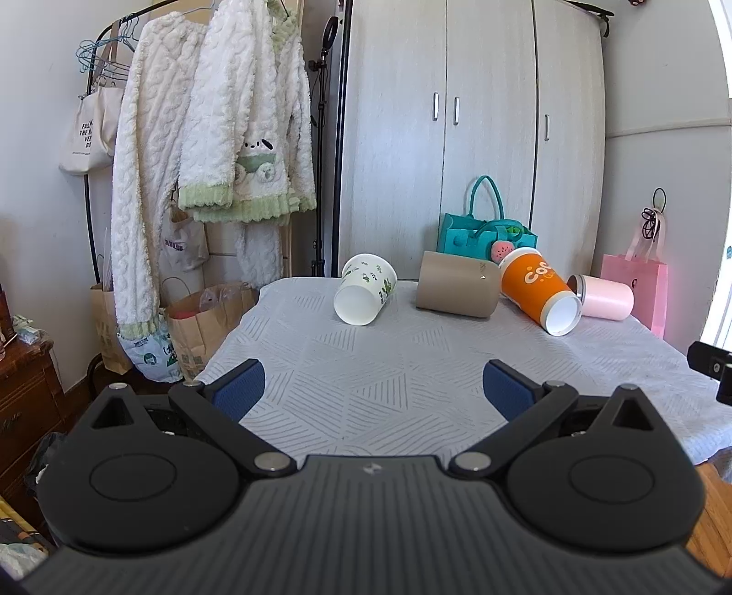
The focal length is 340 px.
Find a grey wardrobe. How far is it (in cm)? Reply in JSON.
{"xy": [453, 91], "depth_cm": 100.8}
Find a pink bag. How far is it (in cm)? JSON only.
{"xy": [646, 278], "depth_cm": 81.0}
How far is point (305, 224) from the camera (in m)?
1.374
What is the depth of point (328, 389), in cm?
27.5
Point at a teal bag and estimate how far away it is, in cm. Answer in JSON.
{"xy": [469, 236], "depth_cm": 95.3}
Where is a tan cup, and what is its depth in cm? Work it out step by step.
Location: (463, 286)
Edge pixels: (419, 278), (500, 292)
Size in pixels = sqrt((500 - 419)^2 + (292 - 278)^2) = 82 px
Real size ≈ 10.5 cm
Depth = focal length * real size / size in pixels = 340 * 10.5 / 82 = 43.5 cm
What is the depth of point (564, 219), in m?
1.167
